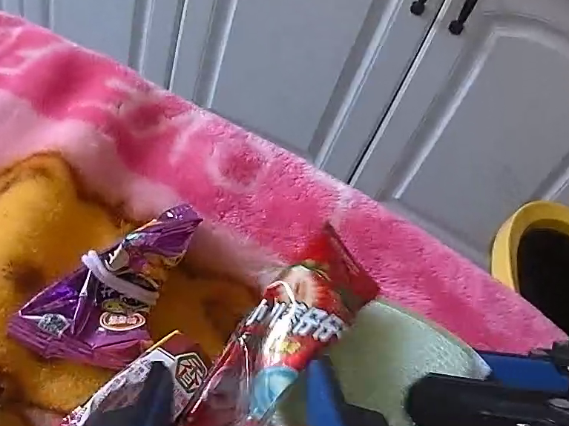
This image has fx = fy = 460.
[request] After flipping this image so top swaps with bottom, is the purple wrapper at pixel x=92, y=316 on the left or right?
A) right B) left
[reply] B)
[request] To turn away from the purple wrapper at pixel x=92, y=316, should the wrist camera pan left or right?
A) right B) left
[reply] A)
